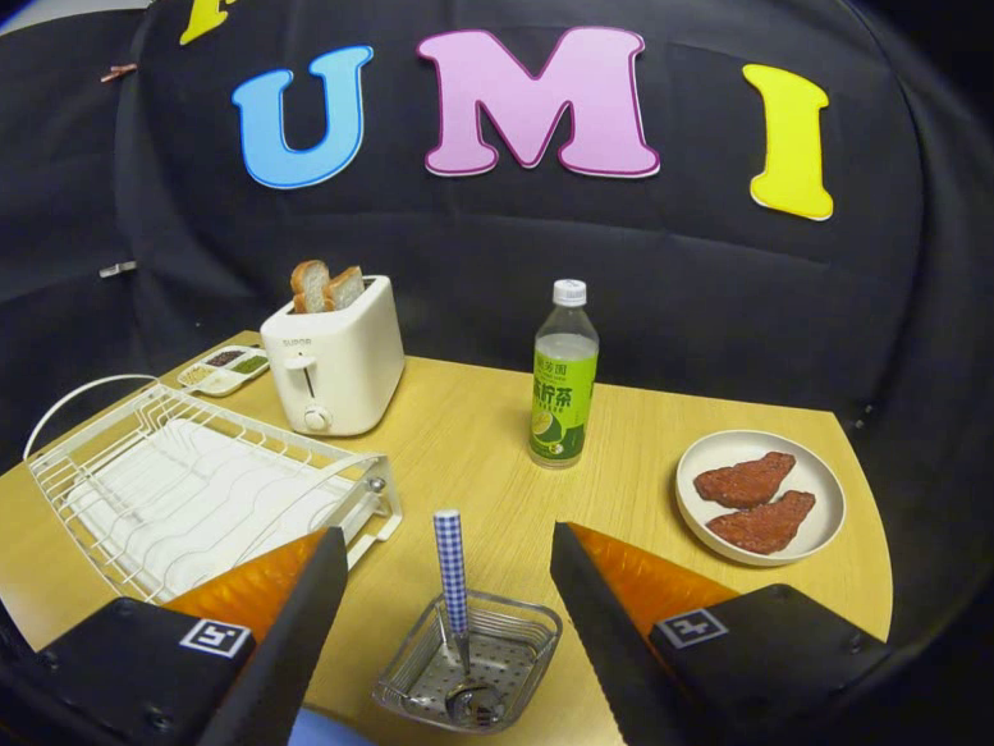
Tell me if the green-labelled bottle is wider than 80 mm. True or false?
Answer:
false
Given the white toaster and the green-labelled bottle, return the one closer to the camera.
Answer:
green-labelled bottle
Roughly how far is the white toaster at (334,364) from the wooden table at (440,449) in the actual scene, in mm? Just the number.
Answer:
155
